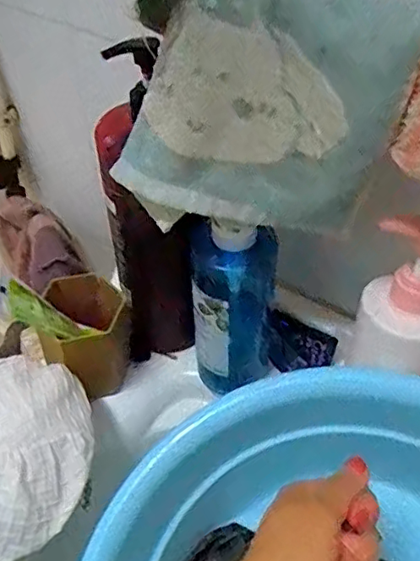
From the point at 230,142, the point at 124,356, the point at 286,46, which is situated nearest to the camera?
the point at 286,46

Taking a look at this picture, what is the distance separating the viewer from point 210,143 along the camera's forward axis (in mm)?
369

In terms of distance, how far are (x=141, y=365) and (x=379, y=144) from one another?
1.175 ft

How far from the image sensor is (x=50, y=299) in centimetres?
51.7

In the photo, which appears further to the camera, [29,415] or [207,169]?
[29,415]

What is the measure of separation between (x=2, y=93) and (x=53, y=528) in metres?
0.491

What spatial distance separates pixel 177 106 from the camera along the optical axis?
14.14 inches

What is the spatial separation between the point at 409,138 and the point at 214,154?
0.414ft

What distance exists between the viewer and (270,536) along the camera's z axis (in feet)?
1.018

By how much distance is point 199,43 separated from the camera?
1.087 feet

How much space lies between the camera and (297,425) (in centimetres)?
44.6

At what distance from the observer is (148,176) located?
38.6 cm

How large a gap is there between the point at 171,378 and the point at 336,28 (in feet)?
1.257

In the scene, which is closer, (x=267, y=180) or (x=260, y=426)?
(x=267, y=180)

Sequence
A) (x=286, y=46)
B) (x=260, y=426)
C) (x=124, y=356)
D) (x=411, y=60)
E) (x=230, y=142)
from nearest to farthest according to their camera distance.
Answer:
(x=411, y=60) → (x=286, y=46) → (x=230, y=142) → (x=260, y=426) → (x=124, y=356)

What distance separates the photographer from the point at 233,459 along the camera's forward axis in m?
0.456

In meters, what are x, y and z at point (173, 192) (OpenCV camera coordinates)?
(-0.025, -0.060, 0.389)

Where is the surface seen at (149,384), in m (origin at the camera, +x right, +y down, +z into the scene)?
(-0.061, 0.104, 0.577)

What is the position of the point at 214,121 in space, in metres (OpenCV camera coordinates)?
(0.003, -0.101, 0.360)

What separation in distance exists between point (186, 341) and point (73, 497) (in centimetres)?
20.5

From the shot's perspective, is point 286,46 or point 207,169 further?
point 207,169

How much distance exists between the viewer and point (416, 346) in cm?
41.1

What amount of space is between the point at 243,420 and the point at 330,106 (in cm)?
23.5
